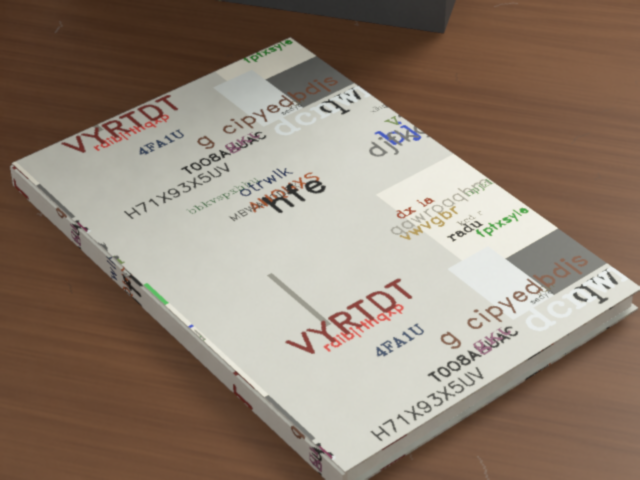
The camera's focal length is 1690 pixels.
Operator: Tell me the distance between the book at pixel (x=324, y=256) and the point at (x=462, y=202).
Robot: In the real scene, the book at pixel (x=324, y=256) and the point at (x=462, y=202) are separated by 6.1 cm, point to point.
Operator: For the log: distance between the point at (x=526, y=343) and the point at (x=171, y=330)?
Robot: The distance of the point at (x=526, y=343) from the point at (x=171, y=330) is about 12.5 cm.
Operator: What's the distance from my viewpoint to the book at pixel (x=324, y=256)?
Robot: The camera is separated from the book at pixel (x=324, y=256) by 61.8 cm.
